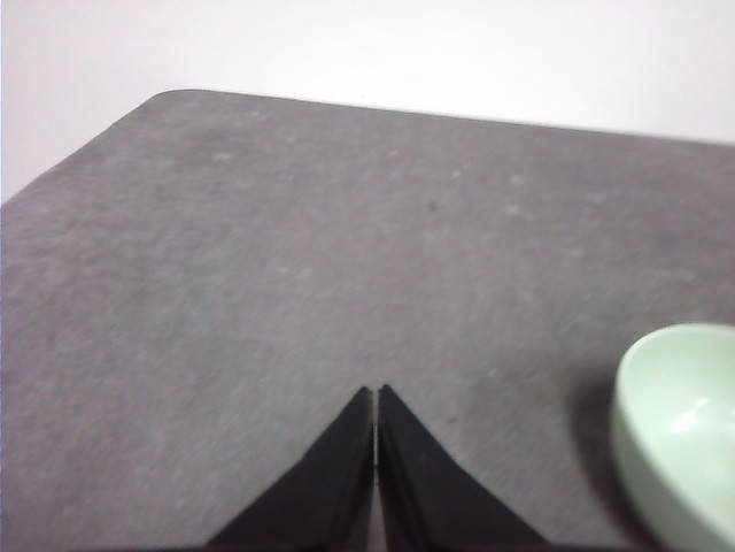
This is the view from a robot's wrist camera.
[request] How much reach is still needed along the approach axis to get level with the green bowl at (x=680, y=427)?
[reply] approximately 11.7 centimeters
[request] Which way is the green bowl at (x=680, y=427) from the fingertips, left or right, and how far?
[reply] 15.3 centimeters to the right
